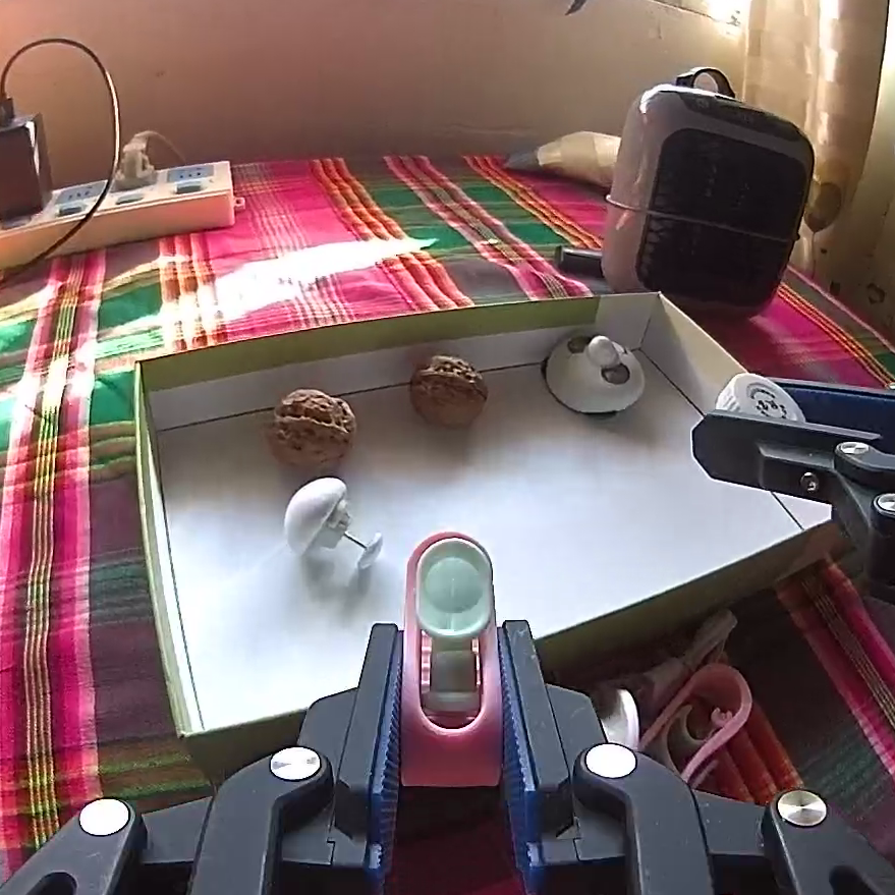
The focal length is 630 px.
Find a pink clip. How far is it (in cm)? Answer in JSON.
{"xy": [448, 748], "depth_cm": 9.9}
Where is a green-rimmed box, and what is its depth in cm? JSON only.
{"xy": [612, 542], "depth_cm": 21.8}
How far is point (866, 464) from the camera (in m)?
0.109
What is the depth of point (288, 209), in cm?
40.0
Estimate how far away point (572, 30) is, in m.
0.508
